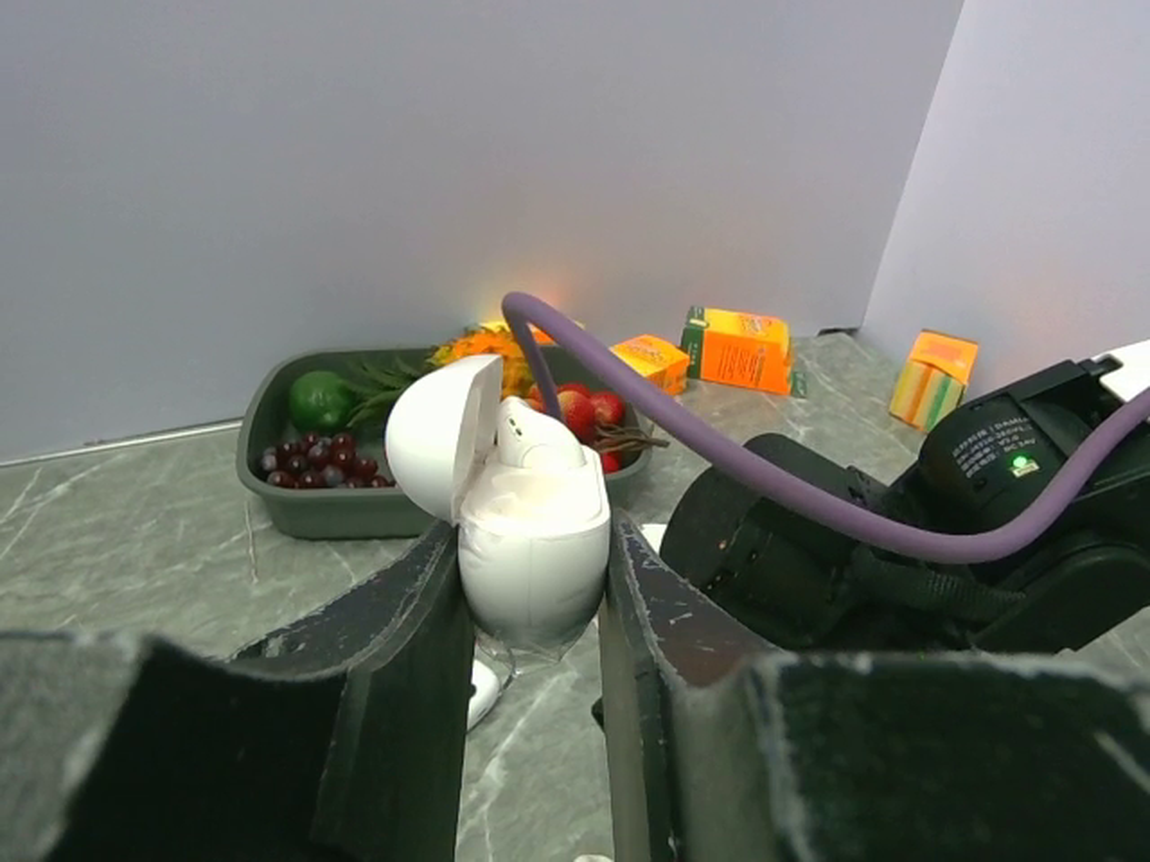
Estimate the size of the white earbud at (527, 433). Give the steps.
Actual span ≈ 1.5 cm
Endpoints: (498, 431), (574, 437)
Apparent span = √((574 − 498)² + (437 − 431)²) = 76 px
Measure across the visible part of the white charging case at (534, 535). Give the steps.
Actual span ≈ 4.9 cm
Endpoints: (440, 371), (587, 626)
Apparent span = √((587 − 440)² + (626 − 371)²) = 294 px
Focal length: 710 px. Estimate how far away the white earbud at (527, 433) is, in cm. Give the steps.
Depth = focal length × actual span / apparent span = 710 × 1.5 / 76 = 14.0 cm
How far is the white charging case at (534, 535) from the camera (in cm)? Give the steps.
Depth = focal length × actual span / apparent span = 710 × 4.9 / 294 = 11.8 cm
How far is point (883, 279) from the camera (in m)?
1.007
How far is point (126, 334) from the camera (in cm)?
65.9
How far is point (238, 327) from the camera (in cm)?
70.0
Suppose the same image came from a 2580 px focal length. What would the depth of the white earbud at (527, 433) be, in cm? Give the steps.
Depth = focal length × actual span / apparent span = 2580 × 1.5 / 76 = 50.9 cm
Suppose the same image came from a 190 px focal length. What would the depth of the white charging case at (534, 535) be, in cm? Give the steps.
Depth = focal length × actual span / apparent span = 190 × 4.9 / 294 = 3.2 cm
